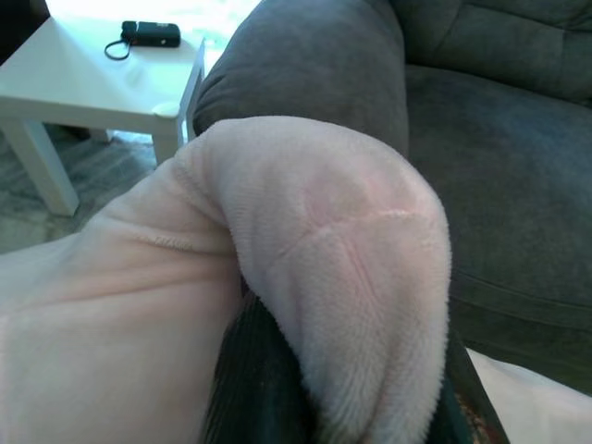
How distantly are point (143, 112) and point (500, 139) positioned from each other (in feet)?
2.026

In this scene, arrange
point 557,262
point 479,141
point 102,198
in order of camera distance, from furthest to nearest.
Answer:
point 102,198
point 479,141
point 557,262

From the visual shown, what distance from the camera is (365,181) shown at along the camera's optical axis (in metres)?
0.061

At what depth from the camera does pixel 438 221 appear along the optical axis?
0.060m

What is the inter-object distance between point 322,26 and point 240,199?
47.5cm

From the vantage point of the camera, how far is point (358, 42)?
495mm

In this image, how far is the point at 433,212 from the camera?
6.0 cm

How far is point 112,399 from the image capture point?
83mm

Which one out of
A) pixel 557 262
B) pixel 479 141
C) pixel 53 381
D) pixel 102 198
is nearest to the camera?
pixel 53 381

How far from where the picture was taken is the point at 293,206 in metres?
0.060

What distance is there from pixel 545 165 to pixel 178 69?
0.709 metres

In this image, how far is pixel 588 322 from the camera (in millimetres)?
522

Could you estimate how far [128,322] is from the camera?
9.3cm

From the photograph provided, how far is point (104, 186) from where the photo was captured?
3.261ft

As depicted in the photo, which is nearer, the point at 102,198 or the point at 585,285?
the point at 585,285

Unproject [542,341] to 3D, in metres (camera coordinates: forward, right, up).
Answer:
(0.561, 0.372, -0.190)

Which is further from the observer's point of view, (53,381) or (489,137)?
(489,137)

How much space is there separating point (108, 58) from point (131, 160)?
363mm

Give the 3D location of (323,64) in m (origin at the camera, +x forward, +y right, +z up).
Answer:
(0.420, 0.028, 0.174)

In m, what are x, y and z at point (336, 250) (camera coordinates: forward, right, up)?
(0.056, 0.006, -0.005)

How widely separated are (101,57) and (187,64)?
0.557 feet

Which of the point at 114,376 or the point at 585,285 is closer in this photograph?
the point at 114,376

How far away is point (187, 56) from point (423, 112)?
1.726 feet
